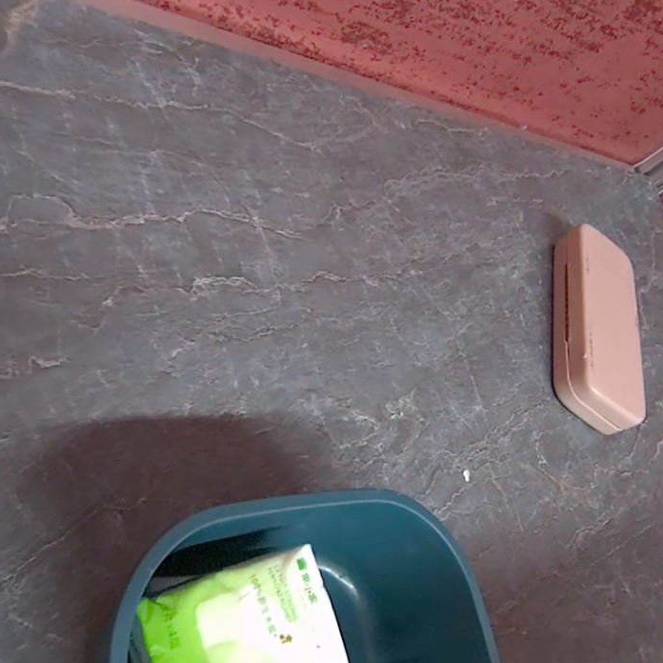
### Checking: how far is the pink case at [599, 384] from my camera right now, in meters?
0.463 m.

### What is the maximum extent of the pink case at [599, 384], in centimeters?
16.5 cm.

